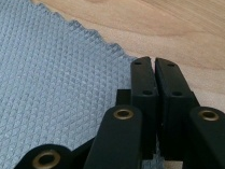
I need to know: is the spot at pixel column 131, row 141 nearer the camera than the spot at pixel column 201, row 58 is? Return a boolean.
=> true
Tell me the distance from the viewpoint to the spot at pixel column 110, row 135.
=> about 6.3 centimetres
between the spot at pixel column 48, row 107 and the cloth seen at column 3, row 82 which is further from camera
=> the cloth seen at column 3, row 82
